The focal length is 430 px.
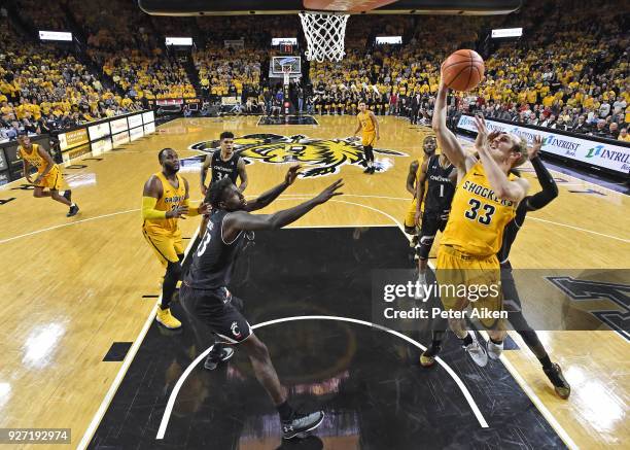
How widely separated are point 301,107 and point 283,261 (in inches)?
901

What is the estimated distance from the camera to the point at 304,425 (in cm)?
323

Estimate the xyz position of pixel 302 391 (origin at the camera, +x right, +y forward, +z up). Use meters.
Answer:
(-0.11, 3.71, -1.43)

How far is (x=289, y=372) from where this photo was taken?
396 centimetres

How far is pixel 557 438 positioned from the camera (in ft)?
10.6

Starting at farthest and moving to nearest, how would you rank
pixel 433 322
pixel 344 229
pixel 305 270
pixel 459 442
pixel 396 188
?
pixel 396 188 → pixel 344 229 → pixel 305 270 → pixel 433 322 → pixel 459 442

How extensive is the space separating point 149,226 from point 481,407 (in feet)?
11.9

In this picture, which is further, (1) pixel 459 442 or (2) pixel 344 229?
(2) pixel 344 229

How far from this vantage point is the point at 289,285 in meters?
5.54

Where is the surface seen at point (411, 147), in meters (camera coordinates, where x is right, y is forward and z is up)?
(3.42, 15.37, 2.74)

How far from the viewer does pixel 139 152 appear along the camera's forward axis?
14961 millimetres

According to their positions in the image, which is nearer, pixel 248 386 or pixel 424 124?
pixel 248 386

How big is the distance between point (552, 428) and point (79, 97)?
77.5 ft

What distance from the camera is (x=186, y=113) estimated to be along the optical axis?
27.0m

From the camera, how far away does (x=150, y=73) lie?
2811 centimetres

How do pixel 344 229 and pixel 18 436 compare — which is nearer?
pixel 18 436

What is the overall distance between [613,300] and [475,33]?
31.0 meters

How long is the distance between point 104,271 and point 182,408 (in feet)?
10.8

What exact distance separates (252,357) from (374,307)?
222cm

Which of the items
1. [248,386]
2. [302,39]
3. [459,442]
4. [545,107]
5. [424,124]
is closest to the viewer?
[459,442]

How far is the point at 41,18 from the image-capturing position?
2742 centimetres

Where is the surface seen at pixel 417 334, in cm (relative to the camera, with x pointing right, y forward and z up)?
(107, 454, -114)

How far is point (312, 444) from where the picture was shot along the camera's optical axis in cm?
320
